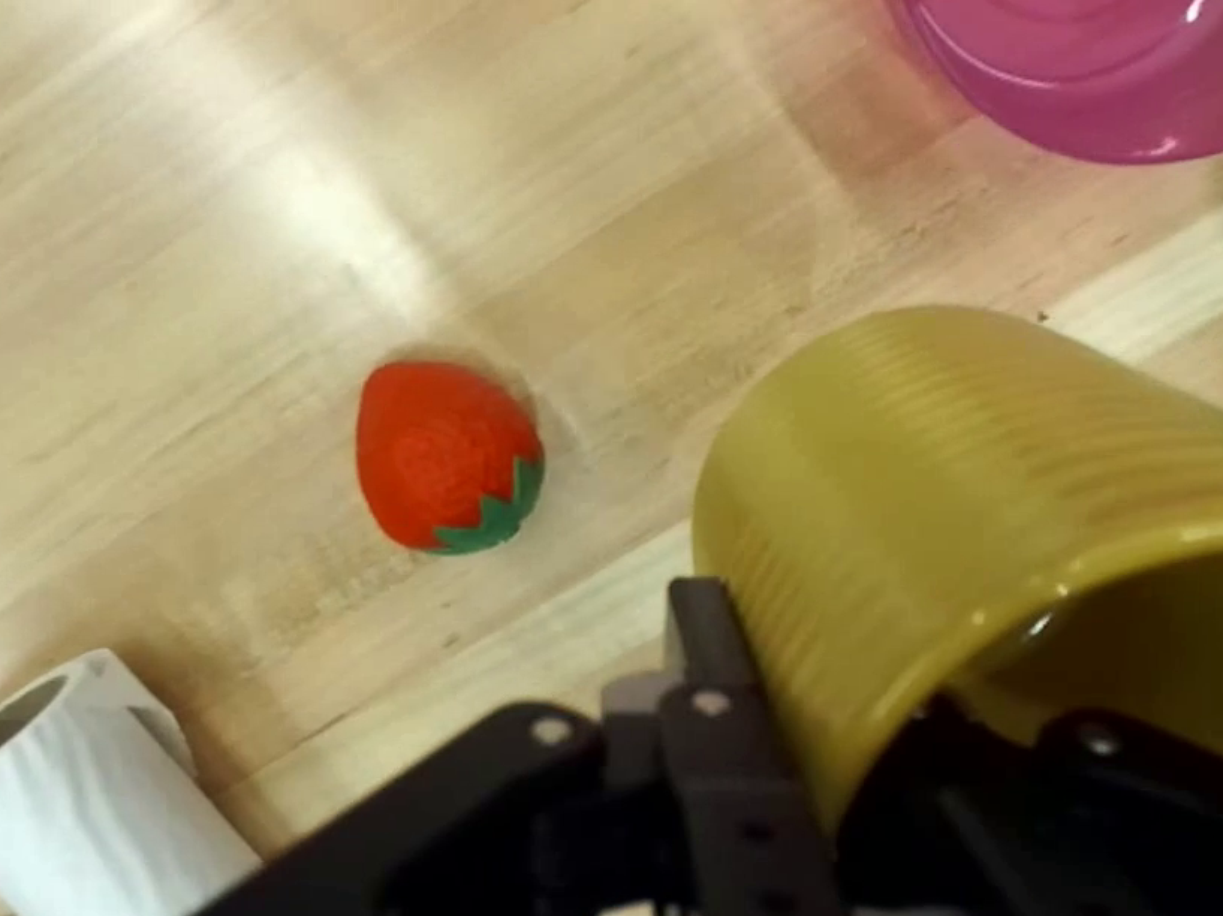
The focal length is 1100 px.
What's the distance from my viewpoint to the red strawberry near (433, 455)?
It's roughly 9.9 inches from the lens.
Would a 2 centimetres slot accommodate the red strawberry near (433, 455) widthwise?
nope
